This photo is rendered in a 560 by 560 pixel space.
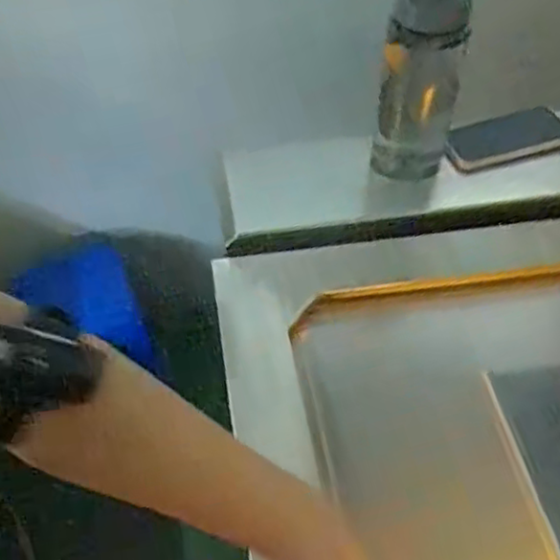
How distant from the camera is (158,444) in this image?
408mm

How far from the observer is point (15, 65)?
3.049ft

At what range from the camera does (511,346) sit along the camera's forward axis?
0.759m

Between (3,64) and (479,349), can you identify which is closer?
(479,349)

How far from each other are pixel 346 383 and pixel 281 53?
2.110ft

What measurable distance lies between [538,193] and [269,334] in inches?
15.61

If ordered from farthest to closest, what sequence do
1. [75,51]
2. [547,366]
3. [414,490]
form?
[75,51], [547,366], [414,490]

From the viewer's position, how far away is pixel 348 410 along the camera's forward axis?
75.8cm

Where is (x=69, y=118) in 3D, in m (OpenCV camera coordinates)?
(-0.346, -0.266, 1.069)

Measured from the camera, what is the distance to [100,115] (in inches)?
44.39

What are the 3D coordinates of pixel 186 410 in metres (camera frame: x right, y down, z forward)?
(-0.058, 0.081, 0.406)

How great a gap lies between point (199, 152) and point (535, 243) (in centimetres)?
71.3

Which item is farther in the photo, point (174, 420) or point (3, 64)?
point (3, 64)

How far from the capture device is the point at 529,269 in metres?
0.814

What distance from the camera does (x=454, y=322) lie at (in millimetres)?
777

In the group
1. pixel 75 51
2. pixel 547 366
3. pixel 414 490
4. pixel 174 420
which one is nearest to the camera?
pixel 174 420

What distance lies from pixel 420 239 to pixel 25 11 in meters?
0.556

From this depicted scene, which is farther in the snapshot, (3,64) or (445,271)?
(3,64)

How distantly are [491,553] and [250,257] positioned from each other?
1.309 ft

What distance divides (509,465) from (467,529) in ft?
0.241

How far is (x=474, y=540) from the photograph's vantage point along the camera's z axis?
24.66 inches

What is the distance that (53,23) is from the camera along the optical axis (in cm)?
81.5

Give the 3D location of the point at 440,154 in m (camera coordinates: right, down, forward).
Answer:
(0.206, -0.161, 0.877)
